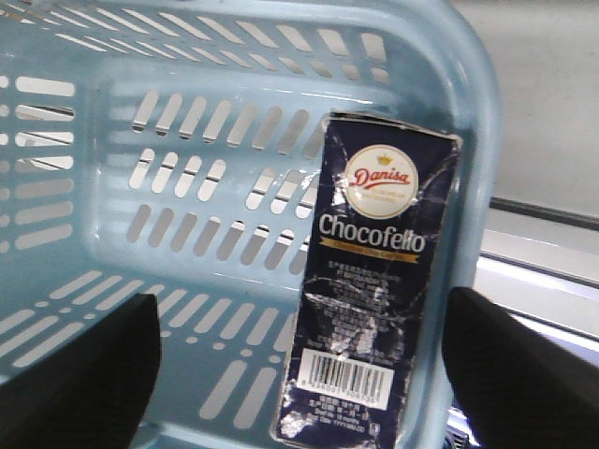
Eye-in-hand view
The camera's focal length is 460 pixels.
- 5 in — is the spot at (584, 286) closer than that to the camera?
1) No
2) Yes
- 1
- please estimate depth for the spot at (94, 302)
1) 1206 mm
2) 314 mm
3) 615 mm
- 2
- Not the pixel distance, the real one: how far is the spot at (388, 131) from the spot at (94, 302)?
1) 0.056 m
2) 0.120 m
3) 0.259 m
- 3
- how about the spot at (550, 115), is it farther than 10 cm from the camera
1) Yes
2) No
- 1
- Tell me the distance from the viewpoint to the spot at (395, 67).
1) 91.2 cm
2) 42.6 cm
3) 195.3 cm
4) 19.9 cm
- 4
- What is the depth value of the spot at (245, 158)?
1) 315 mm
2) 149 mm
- 1
